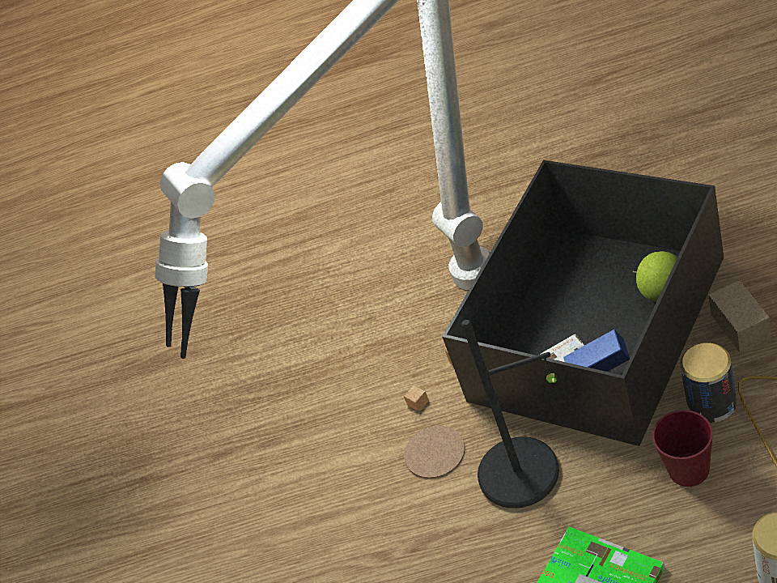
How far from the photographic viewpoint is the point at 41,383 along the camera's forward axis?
2.478 meters

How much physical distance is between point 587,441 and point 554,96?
2.738ft

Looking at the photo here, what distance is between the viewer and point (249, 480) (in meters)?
2.193

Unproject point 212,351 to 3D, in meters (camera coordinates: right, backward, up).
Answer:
(-0.319, -2.413, -0.109)

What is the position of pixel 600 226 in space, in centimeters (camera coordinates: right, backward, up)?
(36.9, -231.8, 11.3)

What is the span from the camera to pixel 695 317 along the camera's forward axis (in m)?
2.160

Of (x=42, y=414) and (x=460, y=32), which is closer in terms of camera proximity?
(x=42, y=414)

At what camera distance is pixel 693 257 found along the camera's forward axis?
2089mm

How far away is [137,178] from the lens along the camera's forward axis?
2.813 meters

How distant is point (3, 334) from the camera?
2.597 m

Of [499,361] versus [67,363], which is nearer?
[499,361]

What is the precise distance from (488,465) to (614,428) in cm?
20.3

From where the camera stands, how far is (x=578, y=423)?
206.6cm

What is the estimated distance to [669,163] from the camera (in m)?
2.418

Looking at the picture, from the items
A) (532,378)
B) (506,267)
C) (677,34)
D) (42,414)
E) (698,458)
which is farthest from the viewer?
(677,34)

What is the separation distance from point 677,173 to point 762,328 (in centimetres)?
42.3

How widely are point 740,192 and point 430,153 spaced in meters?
0.612
